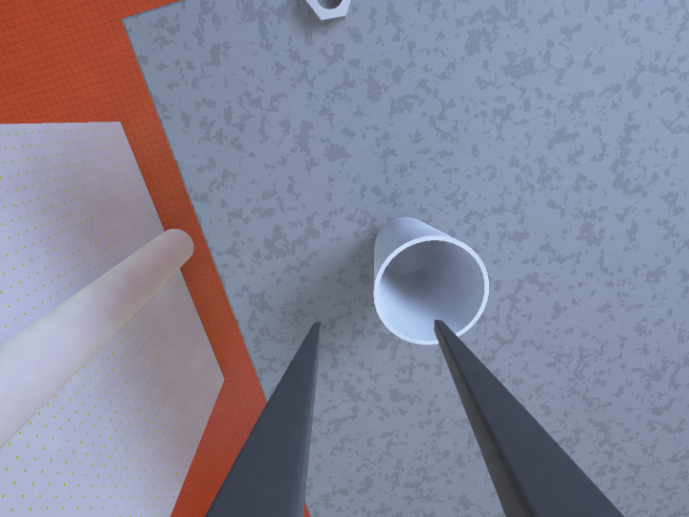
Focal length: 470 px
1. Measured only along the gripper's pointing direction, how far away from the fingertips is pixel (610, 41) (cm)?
26.7 cm
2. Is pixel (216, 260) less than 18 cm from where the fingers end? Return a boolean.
false
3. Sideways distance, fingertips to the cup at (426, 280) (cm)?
5.8 cm right
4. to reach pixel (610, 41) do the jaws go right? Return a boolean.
true
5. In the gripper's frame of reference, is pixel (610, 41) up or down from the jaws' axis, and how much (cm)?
12.4 cm up
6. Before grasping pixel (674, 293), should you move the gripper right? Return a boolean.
true
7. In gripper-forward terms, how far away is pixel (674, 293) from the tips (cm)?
26.8 cm
